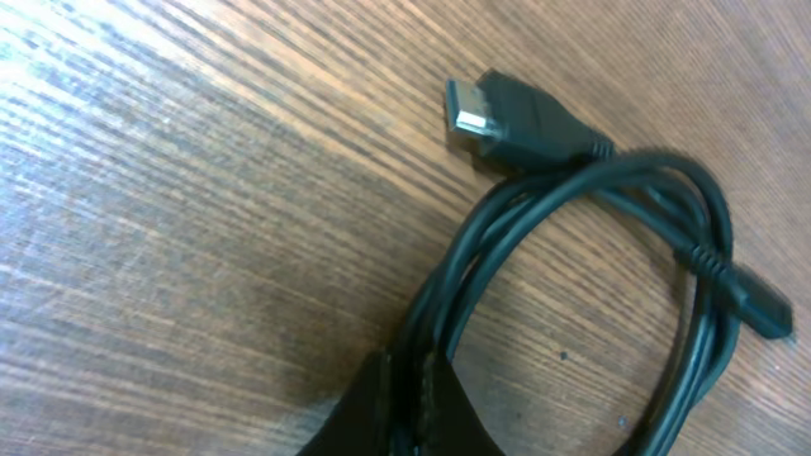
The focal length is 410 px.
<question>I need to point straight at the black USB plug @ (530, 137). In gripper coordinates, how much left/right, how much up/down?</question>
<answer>3.0 cm right, 4.9 cm up</answer>
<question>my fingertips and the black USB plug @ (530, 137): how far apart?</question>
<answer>Approximately 6.3 cm</answer>
